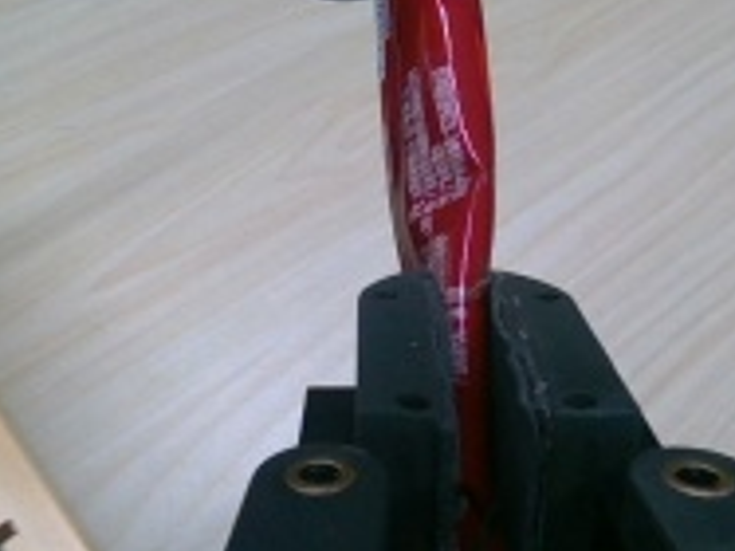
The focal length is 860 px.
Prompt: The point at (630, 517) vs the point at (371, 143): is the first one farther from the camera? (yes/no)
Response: no

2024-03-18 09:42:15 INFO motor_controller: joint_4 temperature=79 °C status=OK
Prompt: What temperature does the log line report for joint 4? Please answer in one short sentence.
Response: The log line reports a temperature of 79 °C for joint 4.

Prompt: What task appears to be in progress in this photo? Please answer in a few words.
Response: Gripping a shiny packet

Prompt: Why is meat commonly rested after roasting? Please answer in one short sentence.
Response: Resting allows the meat to retain more of its juices when it is carved.

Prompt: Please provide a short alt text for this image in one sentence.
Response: A robotic gripper holds a shiny red packet above a pale wood-grain surface.

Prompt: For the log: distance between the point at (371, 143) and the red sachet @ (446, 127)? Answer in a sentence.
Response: My estimate is 21.0 cm.

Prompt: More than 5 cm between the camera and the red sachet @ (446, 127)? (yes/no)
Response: yes

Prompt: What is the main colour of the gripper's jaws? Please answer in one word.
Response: Black

